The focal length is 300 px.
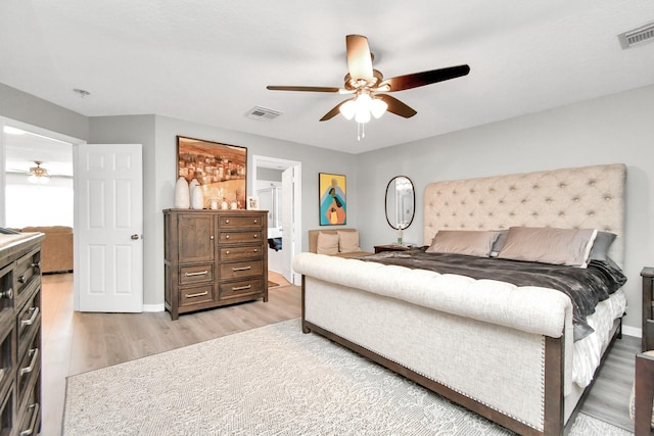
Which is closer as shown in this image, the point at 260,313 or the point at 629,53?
the point at 629,53

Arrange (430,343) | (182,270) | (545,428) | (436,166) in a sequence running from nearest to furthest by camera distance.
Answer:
(545,428)
(430,343)
(182,270)
(436,166)

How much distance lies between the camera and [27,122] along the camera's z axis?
9.70 feet

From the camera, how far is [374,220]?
212 inches

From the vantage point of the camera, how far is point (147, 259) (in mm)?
3645

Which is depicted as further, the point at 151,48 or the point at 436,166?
the point at 436,166

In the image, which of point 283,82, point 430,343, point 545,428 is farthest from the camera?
point 283,82

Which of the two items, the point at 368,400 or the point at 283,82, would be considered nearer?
the point at 368,400

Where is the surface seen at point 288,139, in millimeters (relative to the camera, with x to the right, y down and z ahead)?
(-599, -1231, 4684)

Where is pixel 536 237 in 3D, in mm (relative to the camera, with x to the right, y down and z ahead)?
(2025, 187, 2887)

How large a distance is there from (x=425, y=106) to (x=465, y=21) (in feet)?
4.68

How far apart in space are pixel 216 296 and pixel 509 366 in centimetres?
313

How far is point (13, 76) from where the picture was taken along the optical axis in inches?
103

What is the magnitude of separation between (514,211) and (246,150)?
11.6 ft

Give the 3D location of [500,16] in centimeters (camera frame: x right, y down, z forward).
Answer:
(106, -123, 183)

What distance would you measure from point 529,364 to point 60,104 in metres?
4.72

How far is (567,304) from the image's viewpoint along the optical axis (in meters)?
1.31

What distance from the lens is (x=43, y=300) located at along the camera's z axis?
407cm

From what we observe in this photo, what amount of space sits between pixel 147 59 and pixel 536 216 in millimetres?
4038

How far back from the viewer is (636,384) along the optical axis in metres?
1.23

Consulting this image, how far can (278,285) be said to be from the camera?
4988 millimetres

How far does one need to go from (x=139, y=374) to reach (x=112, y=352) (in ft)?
1.90

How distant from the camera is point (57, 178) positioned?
849cm
